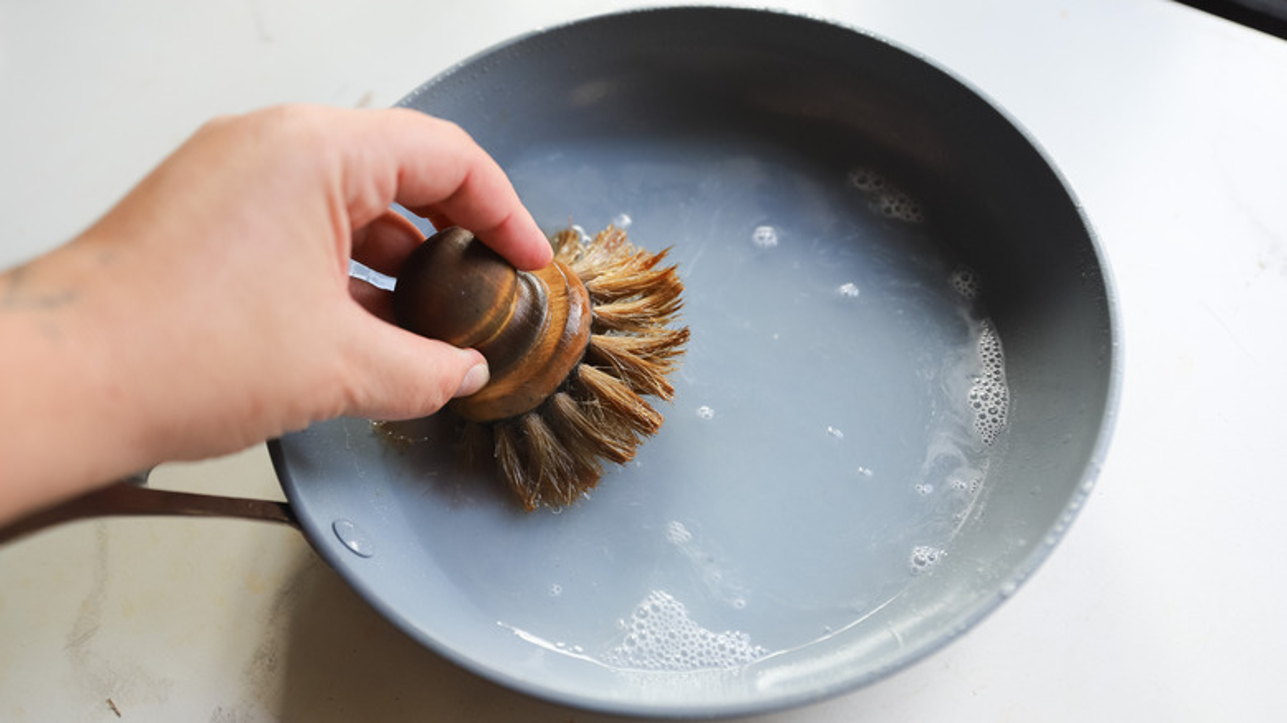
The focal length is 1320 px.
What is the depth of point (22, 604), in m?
0.37
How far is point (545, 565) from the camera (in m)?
0.35
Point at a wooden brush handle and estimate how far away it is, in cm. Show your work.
Pixel: (495, 319)
Opposite edges: (408, 256), (568, 373)
Size in the image = √((568 - 408)² + (373 - 256)²) = 198 px
Physical size ≈ 5.0 cm
Depth = focal length × physical size / size in the image = 1320 × 5.0 / 198 = 33.3 cm
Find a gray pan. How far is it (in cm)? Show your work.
Pixel: (789, 378)
Opposite edges: (479, 669), (1000, 114)
Size in the image = √((1000 - 479)² + (669 - 114)²) = 761 px
Physical size ≈ 21.2 cm
Depth = focal length × physical size / size in the image = 1320 × 21.2 / 761 = 36.8 cm
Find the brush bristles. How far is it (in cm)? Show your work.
Pixel: (601, 378)
Opposite edges: (532, 507), (657, 253)
Size in the image = √((657 - 532)² + (507 - 253)²) = 283 px
Physical size ≈ 7.8 cm
Depth = focal length × physical size / size in the image = 1320 × 7.8 / 283 = 36.4 cm
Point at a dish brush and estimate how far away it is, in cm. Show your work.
Pixel: (551, 352)
Opposite edges: (436, 233), (637, 448)
Size in the image = √((637 - 436)² + (448 - 233)²) = 294 px
Physical size ≈ 8.0 cm
Depth = focal length × physical size / size in the image = 1320 × 8.0 / 294 = 35.9 cm
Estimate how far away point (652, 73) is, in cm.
40.9
